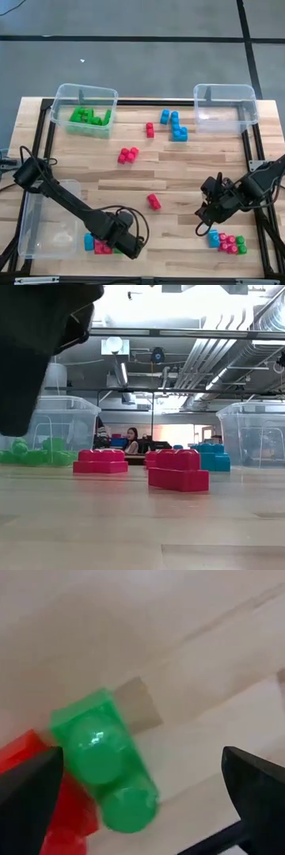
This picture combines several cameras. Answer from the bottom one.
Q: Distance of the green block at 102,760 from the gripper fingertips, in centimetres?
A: 1.9
